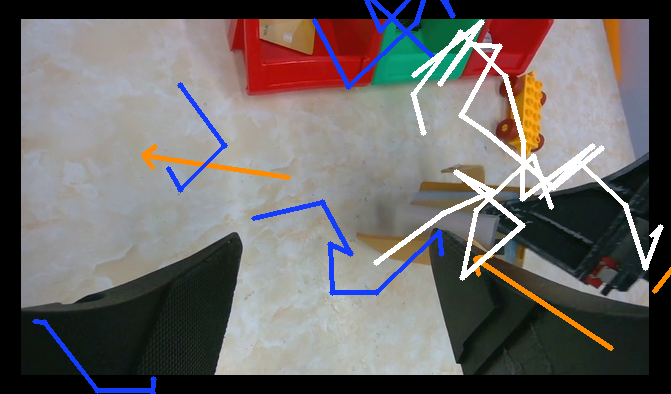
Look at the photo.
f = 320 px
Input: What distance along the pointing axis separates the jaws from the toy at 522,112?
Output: 26.7 centimetres
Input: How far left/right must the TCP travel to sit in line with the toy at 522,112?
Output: 23.5 centimetres to the right
